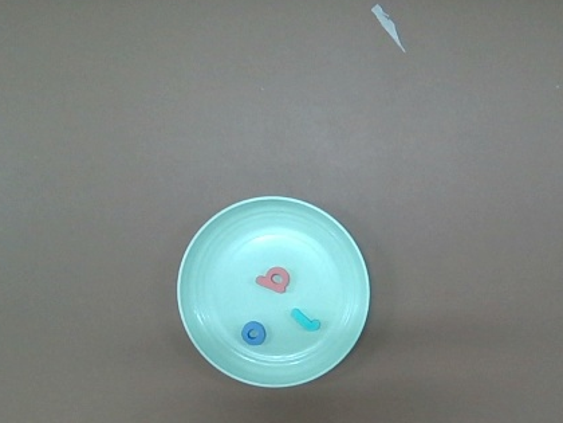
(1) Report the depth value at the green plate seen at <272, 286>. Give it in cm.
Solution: 54.9 cm
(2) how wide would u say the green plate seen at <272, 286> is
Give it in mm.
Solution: 195 mm
